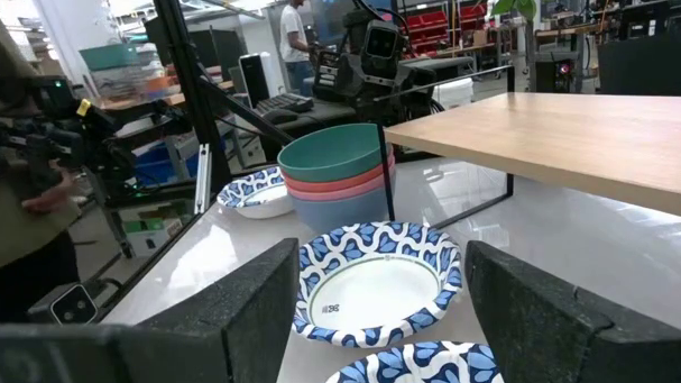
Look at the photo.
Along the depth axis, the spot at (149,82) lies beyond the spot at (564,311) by 2532 mm.
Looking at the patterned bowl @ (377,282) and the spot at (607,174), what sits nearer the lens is the spot at (607,174).
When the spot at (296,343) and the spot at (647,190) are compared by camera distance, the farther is the spot at (296,343).
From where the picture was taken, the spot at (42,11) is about 3171 mm away.
